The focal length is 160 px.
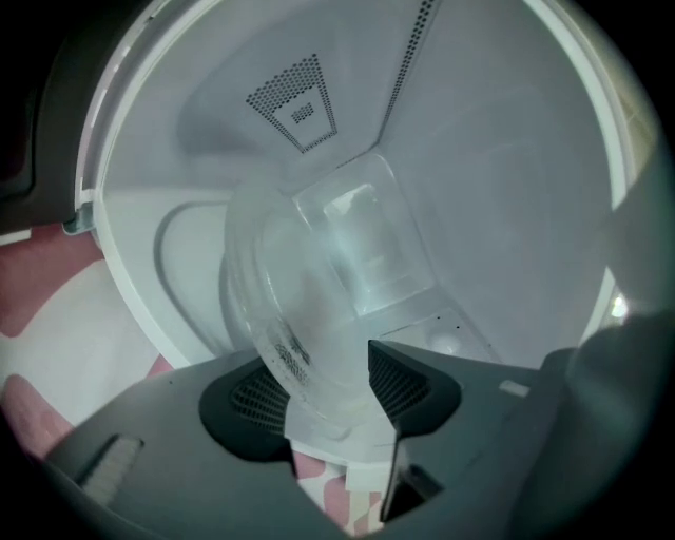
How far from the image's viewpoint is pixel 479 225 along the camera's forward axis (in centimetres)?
10.2

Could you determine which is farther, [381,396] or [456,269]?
[456,269]

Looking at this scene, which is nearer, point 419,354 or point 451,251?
point 419,354

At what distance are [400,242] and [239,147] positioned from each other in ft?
0.897

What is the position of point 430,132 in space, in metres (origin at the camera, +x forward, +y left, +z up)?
(0.094, -0.077, 0.110)

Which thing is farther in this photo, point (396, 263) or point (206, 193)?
point (396, 263)

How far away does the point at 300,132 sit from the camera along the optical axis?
0.433 ft

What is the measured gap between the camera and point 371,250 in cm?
29.8

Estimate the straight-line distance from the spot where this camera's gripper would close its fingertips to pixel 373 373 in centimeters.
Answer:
3.1

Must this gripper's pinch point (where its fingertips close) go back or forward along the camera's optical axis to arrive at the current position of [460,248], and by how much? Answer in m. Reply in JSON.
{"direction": "forward", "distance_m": 0.042}

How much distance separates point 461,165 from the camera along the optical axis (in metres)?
0.087

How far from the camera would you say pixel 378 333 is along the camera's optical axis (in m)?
0.254

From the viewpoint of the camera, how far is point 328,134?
0.158 meters

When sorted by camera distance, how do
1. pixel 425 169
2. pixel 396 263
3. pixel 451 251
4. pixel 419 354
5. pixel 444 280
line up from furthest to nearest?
pixel 396 263
pixel 444 280
pixel 451 251
pixel 425 169
pixel 419 354

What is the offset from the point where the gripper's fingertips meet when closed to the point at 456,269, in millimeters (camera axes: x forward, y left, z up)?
(75, -154, 52)

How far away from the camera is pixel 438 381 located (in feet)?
0.142

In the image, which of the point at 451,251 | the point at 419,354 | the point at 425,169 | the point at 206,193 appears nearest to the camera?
the point at 419,354

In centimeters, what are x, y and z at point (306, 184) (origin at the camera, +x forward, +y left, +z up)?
(24.2, 4.8, 13.9)

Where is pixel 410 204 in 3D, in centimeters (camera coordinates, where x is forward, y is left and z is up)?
(23.3, -12.1, 10.4)

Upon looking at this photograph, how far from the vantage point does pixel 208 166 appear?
0.261 feet

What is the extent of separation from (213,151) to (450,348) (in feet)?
0.998

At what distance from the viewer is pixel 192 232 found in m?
0.075

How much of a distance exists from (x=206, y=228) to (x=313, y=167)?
0.186 meters

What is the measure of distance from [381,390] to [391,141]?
0.831 ft

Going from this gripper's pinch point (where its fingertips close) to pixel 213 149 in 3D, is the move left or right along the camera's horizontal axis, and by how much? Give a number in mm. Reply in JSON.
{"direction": "left", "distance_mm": 88}

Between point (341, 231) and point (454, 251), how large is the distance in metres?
0.188

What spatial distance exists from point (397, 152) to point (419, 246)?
0.546 ft
